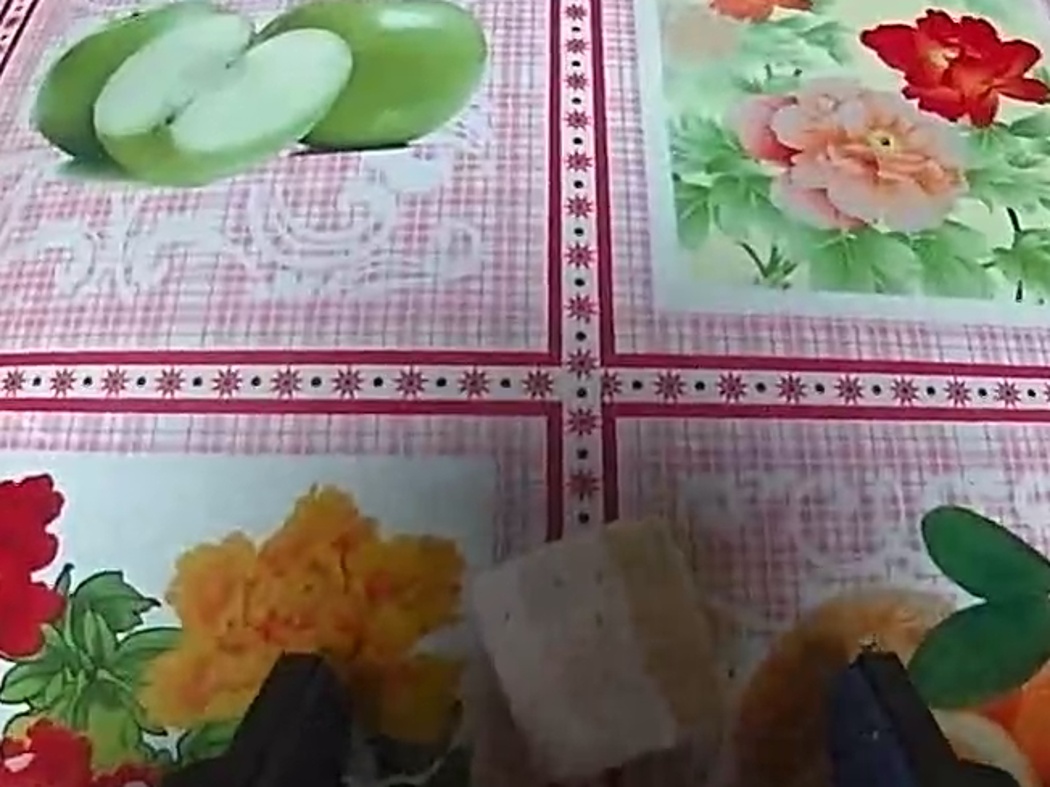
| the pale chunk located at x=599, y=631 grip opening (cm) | 2.5 |
